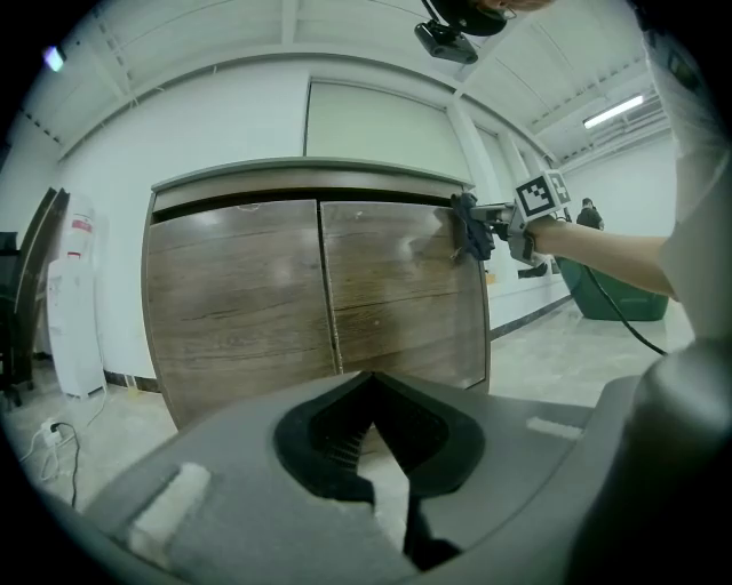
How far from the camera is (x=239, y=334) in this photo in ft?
0.802

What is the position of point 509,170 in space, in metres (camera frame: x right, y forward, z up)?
(1.827, 1.555, 1.524)

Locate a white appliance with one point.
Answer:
[74, 298]

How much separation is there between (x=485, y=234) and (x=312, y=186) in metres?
0.370

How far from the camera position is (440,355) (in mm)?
341

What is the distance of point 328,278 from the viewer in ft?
0.952

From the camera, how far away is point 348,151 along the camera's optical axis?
0.985 metres

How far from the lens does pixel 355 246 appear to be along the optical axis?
30.4cm

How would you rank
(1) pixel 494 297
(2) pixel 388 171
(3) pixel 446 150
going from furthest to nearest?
(3) pixel 446 150, (1) pixel 494 297, (2) pixel 388 171

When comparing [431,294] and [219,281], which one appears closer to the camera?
[219,281]

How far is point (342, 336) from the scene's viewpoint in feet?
0.956

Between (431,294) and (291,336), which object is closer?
(291,336)

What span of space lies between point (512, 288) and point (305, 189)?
1.577 m

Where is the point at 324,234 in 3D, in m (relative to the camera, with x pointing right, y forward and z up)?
(-0.075, 0.290, 0.096)

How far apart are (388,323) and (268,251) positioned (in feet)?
0.813

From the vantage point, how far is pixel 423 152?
1161 millimetres

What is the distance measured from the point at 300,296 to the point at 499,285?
4.534ft

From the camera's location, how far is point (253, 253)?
0.256 m
